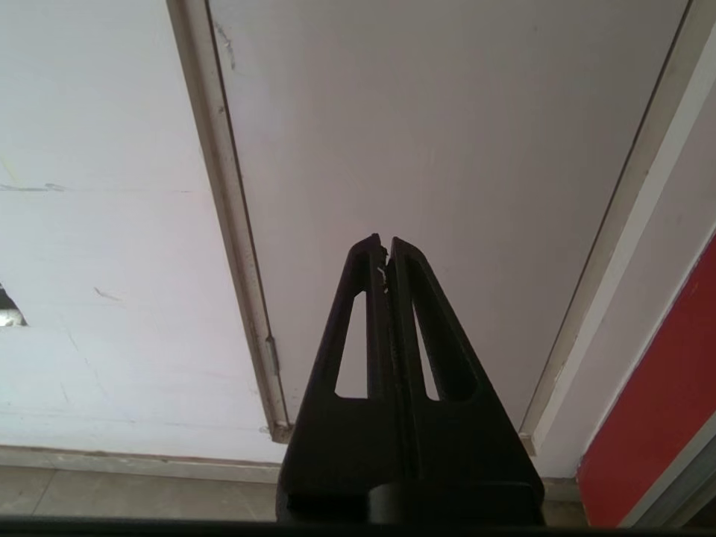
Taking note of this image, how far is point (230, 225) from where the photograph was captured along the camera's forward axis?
700mm

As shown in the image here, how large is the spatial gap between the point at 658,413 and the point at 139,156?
32.40 inches

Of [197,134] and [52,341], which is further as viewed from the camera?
[52,341]

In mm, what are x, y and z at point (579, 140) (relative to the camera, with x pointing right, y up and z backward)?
(271, 158, -603)

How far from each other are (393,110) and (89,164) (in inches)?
15.64

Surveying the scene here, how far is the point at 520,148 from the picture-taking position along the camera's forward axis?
0.613 m

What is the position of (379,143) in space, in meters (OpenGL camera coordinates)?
(0.026, 0.159, -0.616)

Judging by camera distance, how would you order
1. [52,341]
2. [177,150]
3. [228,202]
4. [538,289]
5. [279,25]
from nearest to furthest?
[279,25], [177,150], [228,202], [538,289], [52,341]

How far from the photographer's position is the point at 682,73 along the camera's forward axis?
546 millimetres

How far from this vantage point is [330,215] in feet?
2.266

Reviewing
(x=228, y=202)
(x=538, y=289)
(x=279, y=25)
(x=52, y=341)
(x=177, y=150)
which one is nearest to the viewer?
(x=279, y=25)

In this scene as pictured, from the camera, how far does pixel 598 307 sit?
748 mm

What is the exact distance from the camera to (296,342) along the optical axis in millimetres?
871

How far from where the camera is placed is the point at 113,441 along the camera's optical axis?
1.074m

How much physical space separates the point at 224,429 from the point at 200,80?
732mm

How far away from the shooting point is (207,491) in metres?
1.119

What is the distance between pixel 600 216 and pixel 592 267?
91mm

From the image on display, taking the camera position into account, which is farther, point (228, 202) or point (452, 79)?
point (228, 202)

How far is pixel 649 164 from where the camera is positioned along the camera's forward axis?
2.015 feet

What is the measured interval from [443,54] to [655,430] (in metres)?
0.632

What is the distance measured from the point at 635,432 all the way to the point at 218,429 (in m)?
0.785

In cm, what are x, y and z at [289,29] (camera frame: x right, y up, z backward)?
(-7.7, 26.6, -53.5)

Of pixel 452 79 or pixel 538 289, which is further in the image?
pixel 538 289
